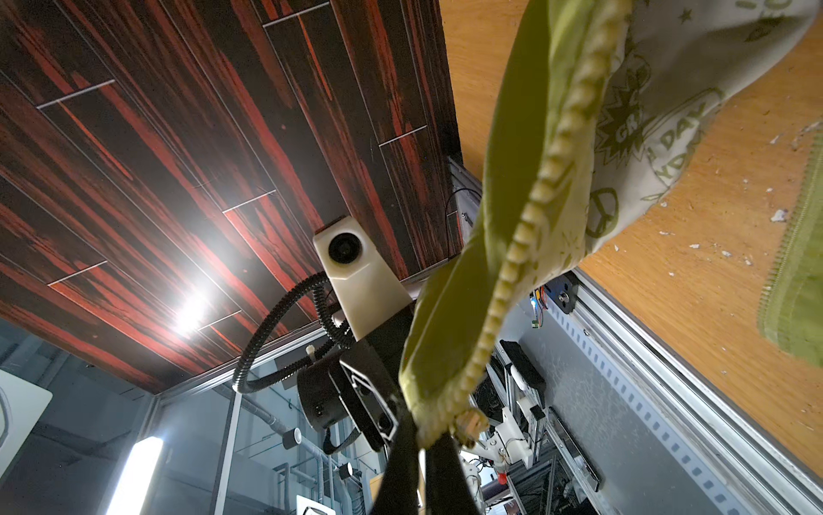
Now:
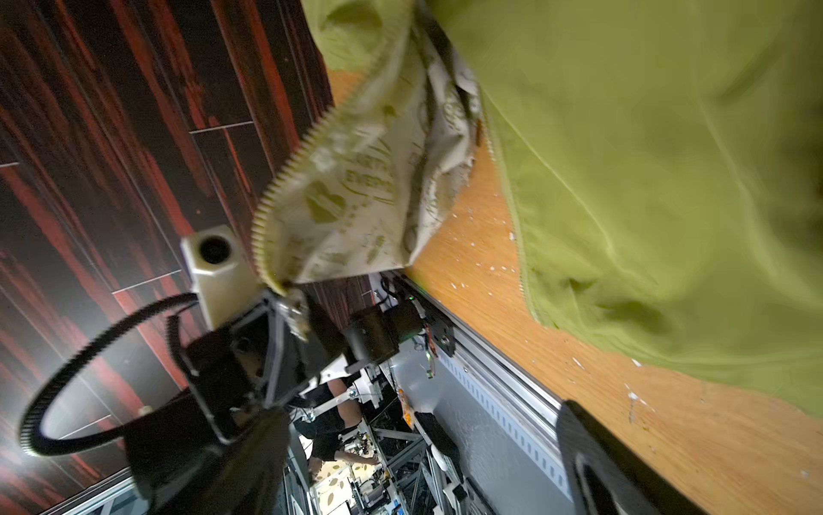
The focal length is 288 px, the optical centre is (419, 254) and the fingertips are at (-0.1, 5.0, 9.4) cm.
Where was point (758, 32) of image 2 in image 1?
out of view
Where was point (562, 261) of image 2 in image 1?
out of view
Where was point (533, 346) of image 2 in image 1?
[735, 358]
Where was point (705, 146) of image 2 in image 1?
out of view
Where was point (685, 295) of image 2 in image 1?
out of view
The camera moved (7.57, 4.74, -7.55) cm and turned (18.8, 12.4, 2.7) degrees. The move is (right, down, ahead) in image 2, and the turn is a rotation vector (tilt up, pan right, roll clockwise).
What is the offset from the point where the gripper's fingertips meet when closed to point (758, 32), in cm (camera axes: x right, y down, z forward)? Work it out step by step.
Match in image 1: out of view, so can't triangulate
Estimated depth ≈ 10.7 cm
Right of the camera ≈ 12.6 cm
Down from the camera ≈ -7.8 cm
Offset = (right, down, depth) - fingertips = (12.6, -7.8, 10.7) - (-0.1, 5.0, 9.4) = (12.7, -12.8, 1.3) cm
Between the fingers? no
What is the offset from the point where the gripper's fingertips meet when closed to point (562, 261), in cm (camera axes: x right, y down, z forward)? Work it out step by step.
Match in image 1: out of view, so can't triangulate
Estimated depth ≈ 23.3 cm
Right of the camera = (x - centre x) × depth / focal length = (562 - 419) × 23.3 / 288 = 11.6 cm
Down from the camera = (y - centre y) × depth / focal length = (261 - 254) × 23.3 / 288 = 0.6 cm
Offset = (right, down, depth) - fingertips = (11.6, 0.6, 23.3) - (-0.1, 5.0, 9.4) = (11.7, -4.4, 13.9) cm
Between the fingers? no
